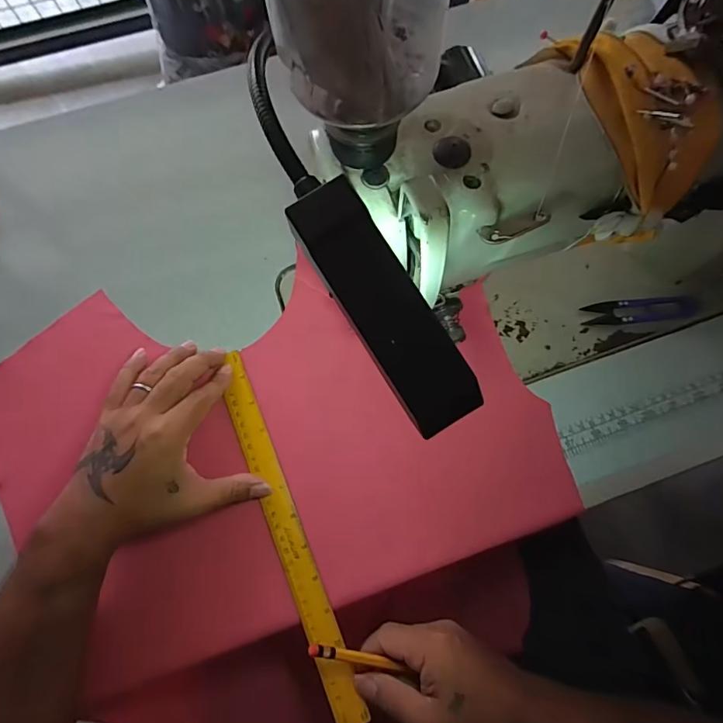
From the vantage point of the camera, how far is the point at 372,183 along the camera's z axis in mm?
204

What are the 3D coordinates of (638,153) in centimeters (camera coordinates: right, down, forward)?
(12.9, -9.6, 21.2)

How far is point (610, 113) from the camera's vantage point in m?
0.212

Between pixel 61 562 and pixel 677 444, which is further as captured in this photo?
pixel 677 444

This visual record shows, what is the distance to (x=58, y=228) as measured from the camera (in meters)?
1.549

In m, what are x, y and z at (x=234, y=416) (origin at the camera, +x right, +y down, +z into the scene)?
(-0.109, 0.048, 0.391)

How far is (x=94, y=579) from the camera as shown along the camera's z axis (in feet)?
1.050

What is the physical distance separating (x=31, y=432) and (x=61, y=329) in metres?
0.093

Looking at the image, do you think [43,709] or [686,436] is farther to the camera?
[686,436]

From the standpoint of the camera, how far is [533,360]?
40.6cm

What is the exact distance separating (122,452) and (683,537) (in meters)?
1.114

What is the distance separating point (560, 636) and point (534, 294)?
1.238ft

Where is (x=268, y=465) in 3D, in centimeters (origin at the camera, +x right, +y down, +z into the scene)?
(-7.7, 8.8, 37.9)

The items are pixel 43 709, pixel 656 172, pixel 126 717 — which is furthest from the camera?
pixel 126 717

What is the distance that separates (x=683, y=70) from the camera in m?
0.218

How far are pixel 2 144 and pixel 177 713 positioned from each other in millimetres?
1623

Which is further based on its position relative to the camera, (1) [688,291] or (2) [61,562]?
(1) [688,291]

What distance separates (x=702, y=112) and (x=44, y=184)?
5.831 ft

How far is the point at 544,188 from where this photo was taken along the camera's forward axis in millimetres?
204

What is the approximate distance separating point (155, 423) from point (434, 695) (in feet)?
0.900

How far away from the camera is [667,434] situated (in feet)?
1.255

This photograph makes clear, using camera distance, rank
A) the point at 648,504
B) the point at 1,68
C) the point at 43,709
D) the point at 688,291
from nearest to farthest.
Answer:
the point at 43,709, the point at 688,291, the point at 648,504, the point at 1,68

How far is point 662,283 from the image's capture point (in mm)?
420
